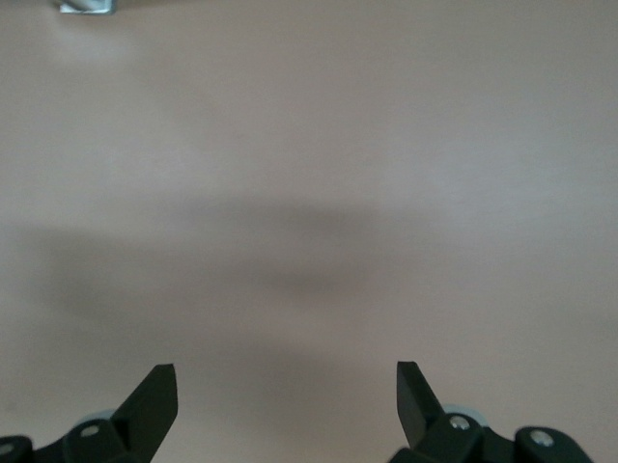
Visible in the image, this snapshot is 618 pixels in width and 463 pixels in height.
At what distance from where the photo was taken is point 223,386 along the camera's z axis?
1.756 feet

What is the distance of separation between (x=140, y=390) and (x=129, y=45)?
0.539 meters

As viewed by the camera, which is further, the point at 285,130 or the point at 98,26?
the point at 98,26

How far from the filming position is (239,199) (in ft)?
1.639

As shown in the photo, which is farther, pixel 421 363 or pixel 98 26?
pixel 98 26

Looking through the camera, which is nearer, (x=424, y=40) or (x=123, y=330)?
(x=424, y=40)

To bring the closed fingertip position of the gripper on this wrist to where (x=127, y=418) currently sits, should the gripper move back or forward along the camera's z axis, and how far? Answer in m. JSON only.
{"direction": "back", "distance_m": 0.051}

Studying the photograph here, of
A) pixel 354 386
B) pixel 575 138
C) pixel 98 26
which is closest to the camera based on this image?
pixel 575 138

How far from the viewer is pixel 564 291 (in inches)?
16.39

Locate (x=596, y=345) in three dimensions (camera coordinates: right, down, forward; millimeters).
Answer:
(319, 126, 414)

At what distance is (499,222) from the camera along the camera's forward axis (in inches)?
16.74

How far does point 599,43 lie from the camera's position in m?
0.383

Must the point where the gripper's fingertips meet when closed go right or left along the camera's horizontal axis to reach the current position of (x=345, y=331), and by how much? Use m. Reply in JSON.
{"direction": "right", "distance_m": 0.054}

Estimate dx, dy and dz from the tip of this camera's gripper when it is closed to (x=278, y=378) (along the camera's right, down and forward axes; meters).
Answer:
(-0.034, 0.141, 0.349)

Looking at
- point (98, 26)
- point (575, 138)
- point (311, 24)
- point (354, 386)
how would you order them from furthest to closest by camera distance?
point (98, 26)
point (354, 386)
point (311, 24)
point (575, 138)

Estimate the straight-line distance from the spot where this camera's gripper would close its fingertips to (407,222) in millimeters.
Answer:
321

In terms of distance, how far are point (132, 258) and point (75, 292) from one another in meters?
0.128

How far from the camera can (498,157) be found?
16.46 inches

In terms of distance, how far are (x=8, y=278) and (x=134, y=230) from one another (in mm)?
273

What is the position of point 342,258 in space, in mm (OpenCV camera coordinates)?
(39, 32, 474)

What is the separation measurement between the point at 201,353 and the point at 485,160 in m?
0.455

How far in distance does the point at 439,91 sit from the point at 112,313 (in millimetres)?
555

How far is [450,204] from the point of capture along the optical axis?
43.6 centimetres

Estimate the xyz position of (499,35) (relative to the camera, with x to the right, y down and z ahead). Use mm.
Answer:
(206, -216, 404)

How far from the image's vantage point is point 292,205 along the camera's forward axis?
1.585ft

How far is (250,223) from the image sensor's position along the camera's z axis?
50.0 centimetres

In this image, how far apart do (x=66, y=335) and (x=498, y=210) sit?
665mm
